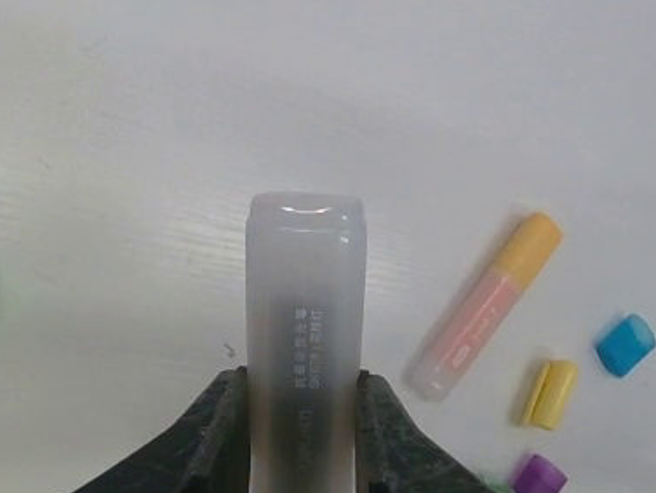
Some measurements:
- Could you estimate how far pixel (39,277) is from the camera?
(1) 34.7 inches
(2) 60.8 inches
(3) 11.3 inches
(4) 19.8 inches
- (3)
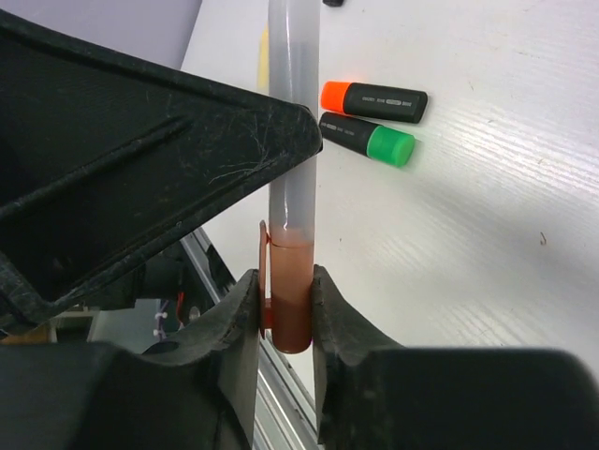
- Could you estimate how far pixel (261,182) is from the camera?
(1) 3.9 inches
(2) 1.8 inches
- (1)
